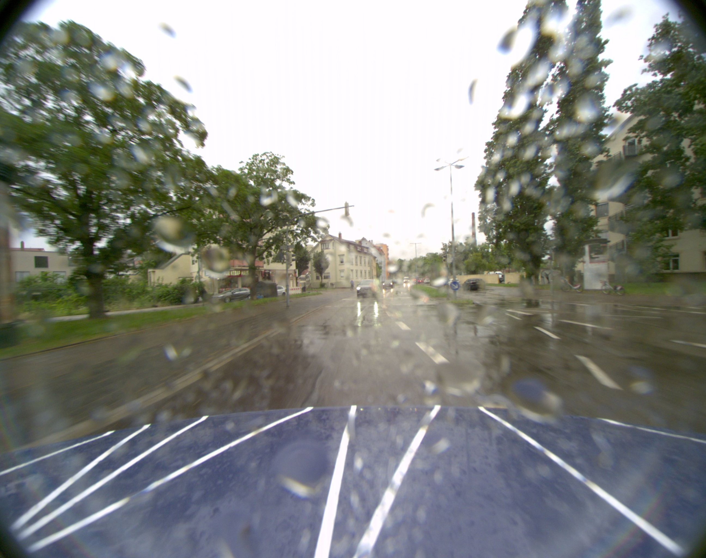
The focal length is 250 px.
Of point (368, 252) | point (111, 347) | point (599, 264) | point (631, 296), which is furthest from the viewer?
point (368, 252)

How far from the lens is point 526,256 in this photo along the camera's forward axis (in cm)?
2814

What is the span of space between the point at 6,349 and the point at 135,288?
81.3 feet

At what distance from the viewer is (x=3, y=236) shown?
19.6ft

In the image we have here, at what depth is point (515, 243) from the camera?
27.3 m

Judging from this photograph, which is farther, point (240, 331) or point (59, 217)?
point (59, 217)

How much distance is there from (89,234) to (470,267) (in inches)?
2196

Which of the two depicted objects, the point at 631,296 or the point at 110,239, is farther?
the point at 631,296

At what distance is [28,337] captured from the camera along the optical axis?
7.79 meters

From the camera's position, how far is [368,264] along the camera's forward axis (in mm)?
67447

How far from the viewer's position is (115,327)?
28.1 ft

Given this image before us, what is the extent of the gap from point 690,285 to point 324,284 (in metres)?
47.9

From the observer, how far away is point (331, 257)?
57.9m

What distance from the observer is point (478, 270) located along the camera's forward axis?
2044 inches

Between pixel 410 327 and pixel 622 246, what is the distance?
133 ft

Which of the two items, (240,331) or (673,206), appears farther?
(673,206)

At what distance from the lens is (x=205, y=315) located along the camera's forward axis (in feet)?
36.8

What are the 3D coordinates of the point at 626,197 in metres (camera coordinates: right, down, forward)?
(27.41, -8.50, 24.99)

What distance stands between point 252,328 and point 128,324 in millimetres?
4666

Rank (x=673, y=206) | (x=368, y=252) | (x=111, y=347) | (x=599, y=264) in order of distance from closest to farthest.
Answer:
(x=111, y=347) < (x=599, y=264) < (x=673, y=206) < (x=368, y=252)

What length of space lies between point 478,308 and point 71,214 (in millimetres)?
19738

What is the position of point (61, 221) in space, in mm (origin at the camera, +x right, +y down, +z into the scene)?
(-13100, -2684, 11079)

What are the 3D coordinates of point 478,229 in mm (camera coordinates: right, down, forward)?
(14569, -6071, 29054)
